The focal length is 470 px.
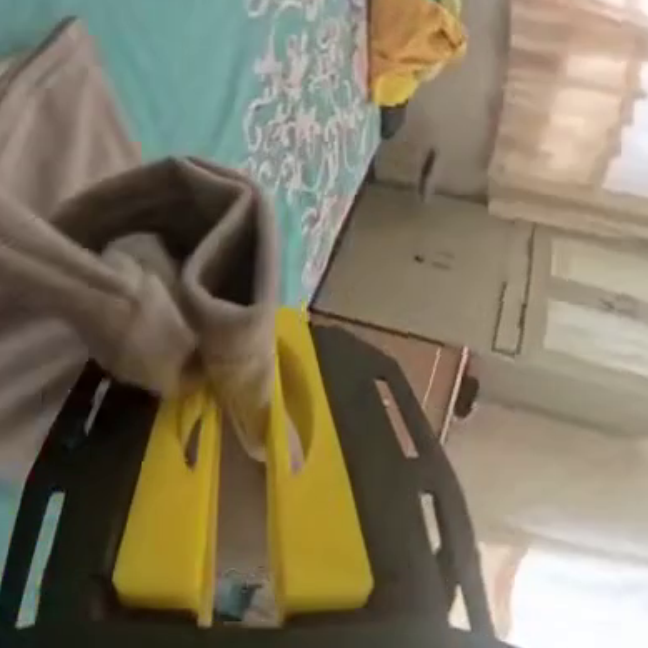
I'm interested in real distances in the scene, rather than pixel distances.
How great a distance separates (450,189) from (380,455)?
288.0 cm

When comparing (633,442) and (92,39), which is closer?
(92,39)

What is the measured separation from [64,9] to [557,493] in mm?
2758

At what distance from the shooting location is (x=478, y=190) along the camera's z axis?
267.6 centimetres

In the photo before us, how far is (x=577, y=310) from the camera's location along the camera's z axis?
2.340 meters

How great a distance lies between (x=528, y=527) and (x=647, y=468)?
0.812 metres

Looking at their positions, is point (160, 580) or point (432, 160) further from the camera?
point (432, 160)

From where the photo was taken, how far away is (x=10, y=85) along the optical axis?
0.178m

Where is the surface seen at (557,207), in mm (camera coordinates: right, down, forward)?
(1373, -661, 2537)

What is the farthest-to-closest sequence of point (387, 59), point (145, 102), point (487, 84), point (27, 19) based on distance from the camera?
1. point (487, 84)
2. point (387, 59)
3. point (145, 102)
4. point (27, 19)

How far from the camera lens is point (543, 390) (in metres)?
2.338

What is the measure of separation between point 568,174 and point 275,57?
7.805 ft

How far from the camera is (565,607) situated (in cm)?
198.2

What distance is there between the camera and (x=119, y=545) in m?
0.064

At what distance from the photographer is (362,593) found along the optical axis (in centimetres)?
6.3

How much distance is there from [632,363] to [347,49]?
7.386ft

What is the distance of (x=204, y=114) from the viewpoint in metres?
0.360

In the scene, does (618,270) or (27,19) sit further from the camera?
(618,270)

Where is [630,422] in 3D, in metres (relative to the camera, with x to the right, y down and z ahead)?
(1.705, 0.537, 2.290)

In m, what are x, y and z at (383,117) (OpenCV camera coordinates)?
(0.125, -0.400, 0.867)

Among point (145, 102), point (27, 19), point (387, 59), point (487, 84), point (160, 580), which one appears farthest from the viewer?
point (487, 84)

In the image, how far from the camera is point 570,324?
230.2cm

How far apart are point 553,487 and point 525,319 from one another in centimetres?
92.1
